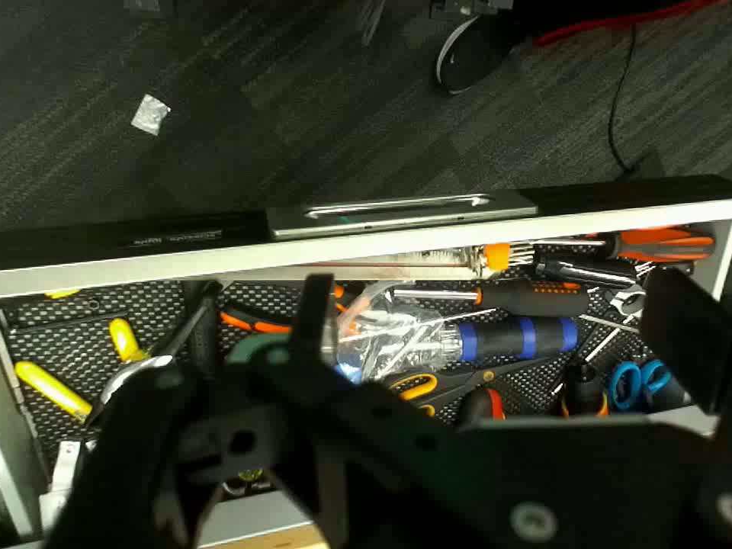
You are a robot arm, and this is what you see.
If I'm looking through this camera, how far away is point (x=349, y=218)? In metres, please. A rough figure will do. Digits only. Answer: 0.45
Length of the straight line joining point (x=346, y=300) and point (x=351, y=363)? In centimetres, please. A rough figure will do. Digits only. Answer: 6
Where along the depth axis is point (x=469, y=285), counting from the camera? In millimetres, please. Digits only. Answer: 532
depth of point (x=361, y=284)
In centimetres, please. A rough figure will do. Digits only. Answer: 50
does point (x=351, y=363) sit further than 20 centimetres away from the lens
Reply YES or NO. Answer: YES
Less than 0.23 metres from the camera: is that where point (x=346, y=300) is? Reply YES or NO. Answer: NO
